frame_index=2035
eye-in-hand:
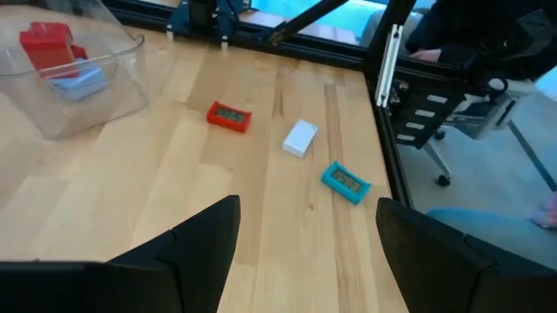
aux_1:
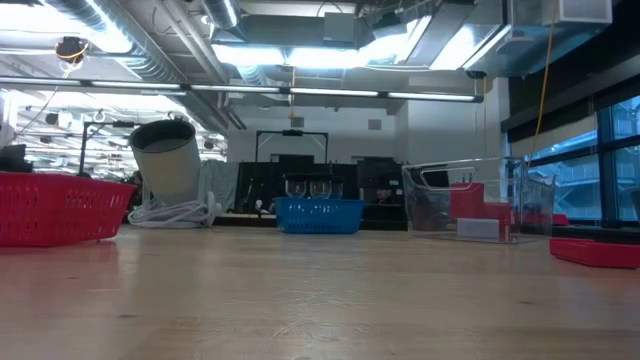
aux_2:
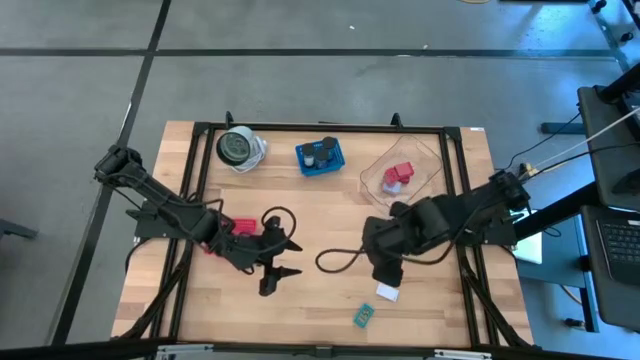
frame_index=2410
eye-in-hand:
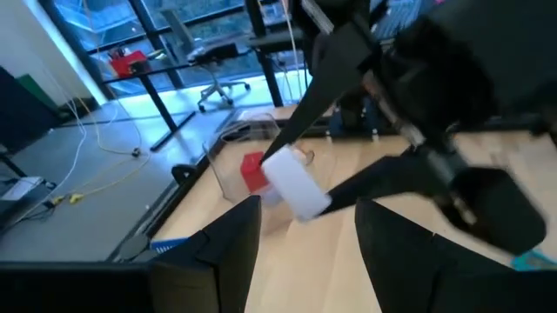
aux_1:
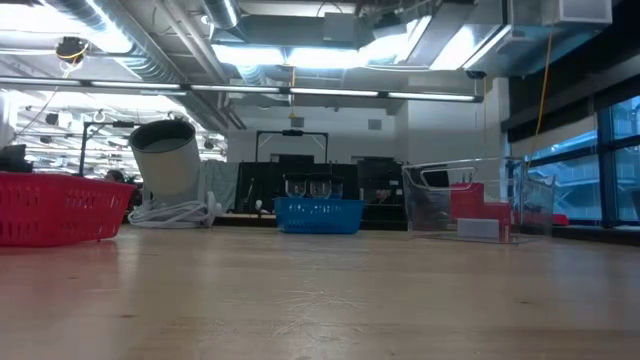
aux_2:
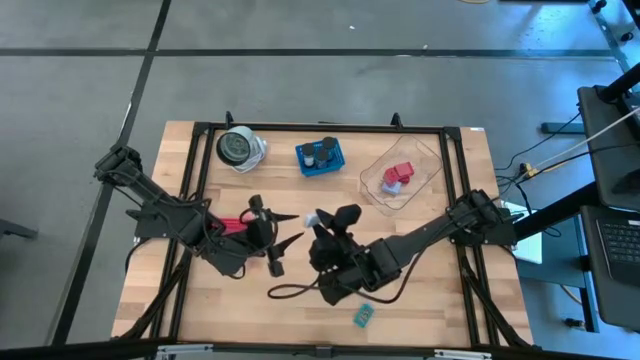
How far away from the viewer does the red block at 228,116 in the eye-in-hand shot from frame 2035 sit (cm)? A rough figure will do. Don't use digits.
Forty-four centimetres.
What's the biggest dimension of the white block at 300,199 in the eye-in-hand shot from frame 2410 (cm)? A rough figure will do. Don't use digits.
Four centimetres.
